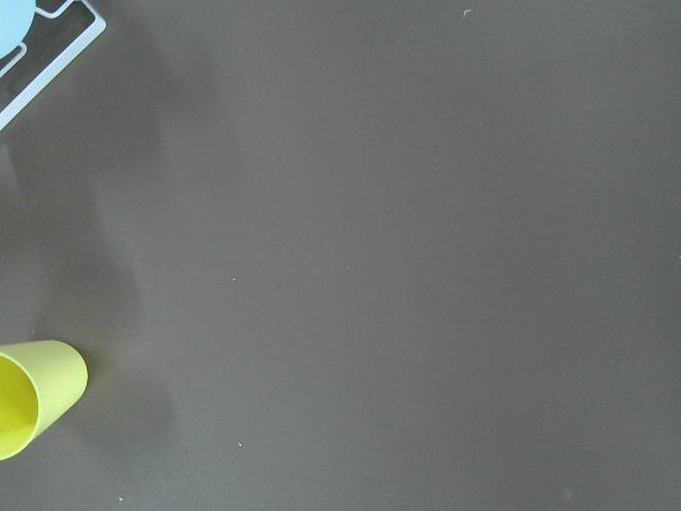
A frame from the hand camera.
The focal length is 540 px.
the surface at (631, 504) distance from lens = 41.6 cm
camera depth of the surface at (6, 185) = 42.6 cm
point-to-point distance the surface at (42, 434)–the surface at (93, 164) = 21.9 cm
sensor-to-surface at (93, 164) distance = 42.2 cm
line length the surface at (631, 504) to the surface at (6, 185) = 55.2 cm
